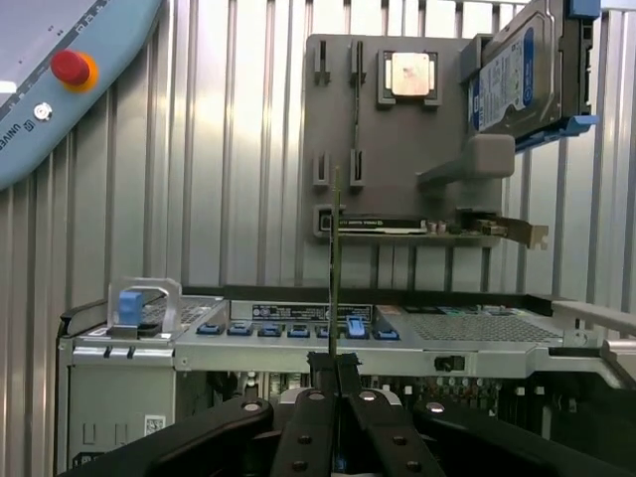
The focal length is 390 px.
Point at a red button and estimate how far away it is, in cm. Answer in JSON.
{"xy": [70, 67], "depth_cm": 34.6}
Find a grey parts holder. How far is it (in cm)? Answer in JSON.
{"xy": [383, 146], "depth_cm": 40.4}
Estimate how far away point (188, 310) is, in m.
0.338
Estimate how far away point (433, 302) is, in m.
0.398
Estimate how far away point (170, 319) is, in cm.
26.7
